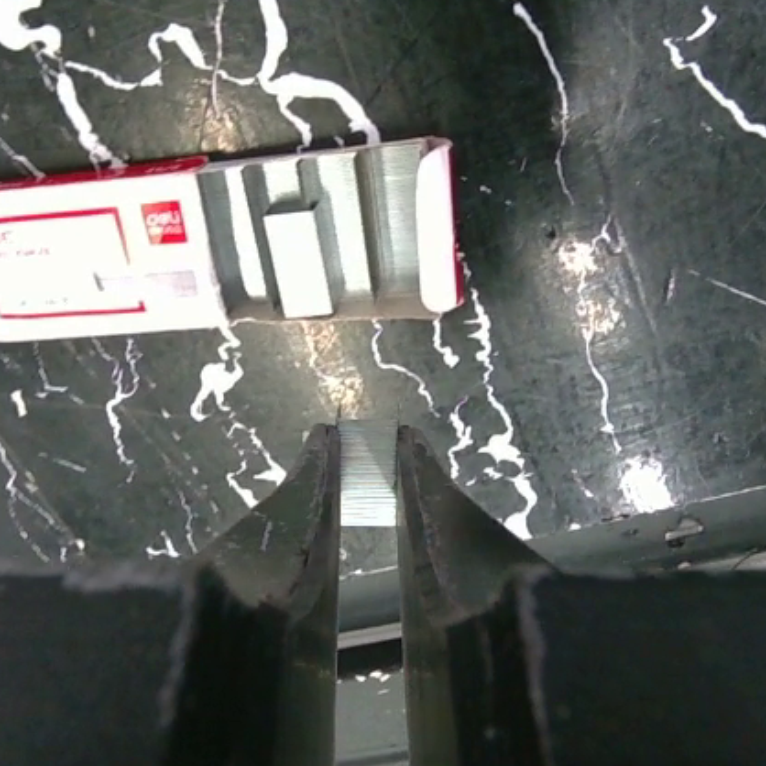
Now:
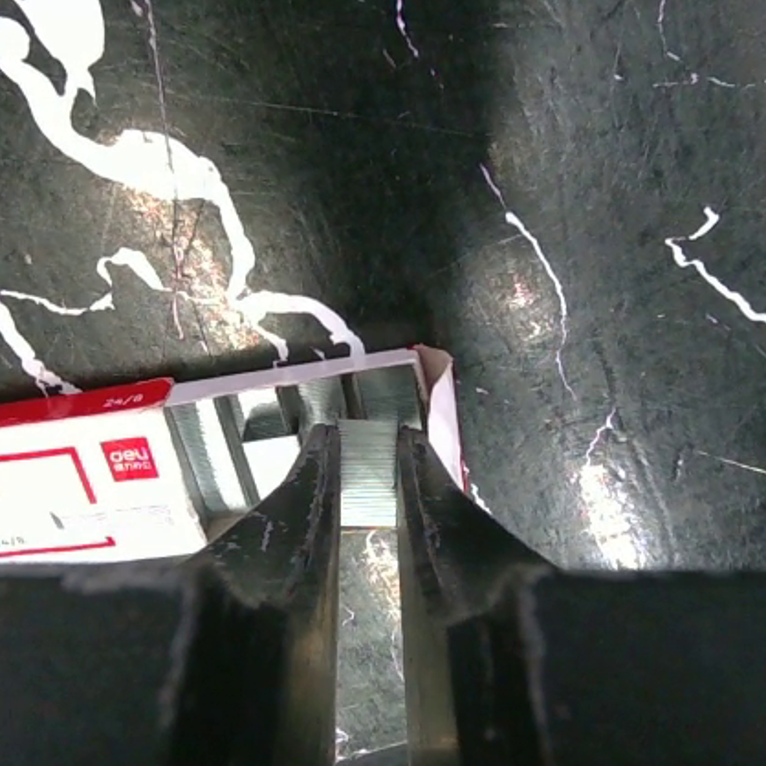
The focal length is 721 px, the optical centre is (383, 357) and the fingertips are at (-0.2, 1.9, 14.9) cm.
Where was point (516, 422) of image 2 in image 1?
[516, 225]
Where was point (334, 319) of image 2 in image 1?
[354, 106]
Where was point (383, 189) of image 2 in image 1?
out of view
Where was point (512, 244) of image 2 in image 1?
[518, 37]
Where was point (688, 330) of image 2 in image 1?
[683, 138]
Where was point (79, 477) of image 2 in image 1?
[120, 238]
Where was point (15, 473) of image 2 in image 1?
[65, 231]
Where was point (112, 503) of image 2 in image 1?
[146, 265]
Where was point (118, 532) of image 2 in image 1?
[149, 297]
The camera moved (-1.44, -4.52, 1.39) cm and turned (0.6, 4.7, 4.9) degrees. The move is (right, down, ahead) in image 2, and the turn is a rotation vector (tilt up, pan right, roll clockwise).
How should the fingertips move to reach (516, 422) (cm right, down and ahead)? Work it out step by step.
Match in image 1: (516, 225)
Lens distortion: small
Without the rotation = (516, 225) rotated by (-0.6, -4.7, -4.9) degrees = (444, 226)
Shift in y = 226 - 422 = -196 px
Pixels from centre = 226 - 357 = -131 px
Depth = (focal length * move down - pixels from centre * move ahead) / shift = (721 * (-4.52) - (-131) * 1.39) / (-196) = (-3258.92 - (-182.09)) / (-196) = -3076.83 / (-196) = 15.7 cm
Right of the camera = (x - centre x) * depth / focal length = (516 - 383) * 15.7 / 721 = 2.9 cm
Down from the camera = (y - centre y) * depth / focal length = (422 - 357) * 15.7 / 721 = 1.4 cm
Offset = (right, down, depth) - fingertips = (2.9, 1.4, 15.7) - (-0.2, 1.9, 14.9) = (3.1, -0.5, 0.8) cm
Between the fingers? maybe
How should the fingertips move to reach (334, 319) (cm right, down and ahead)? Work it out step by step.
Match in image 1: (354, 106)
Lens distortion: small
Without the rotation = (354, 106) rotated by (-0.6, -4.7, -4.9) degrees = (274, 118)
Shift in y = 118 - 319 = -201 px
Pixels from centre = 118 - 357 = -239 px
Depth = (focal length * move down - pixels from centre * move ahead) / shift = (721 * (-4.52) - (-239) * 1.39) / (-201) = (-3258.92 - (-332.21)) / (-201) = -2926.71 / (-201) = 14.6 cm
Right of the camera = (x - centre x) * depth / focal length = (334 - 383) * 14.6 / 721 = -1.0 cm
Down from the camera = (y - centre y) * depth / focal length = (319 - 357) * 14.6 / 721 = -0.8 cm
Offset = (right, down, depth) - fingertips = (-1.0, -0.8, 14.6) - (-0.2, 1.9, 14.9) = (-0.8, -2.7, -0.3) cm
Between the fingers? no
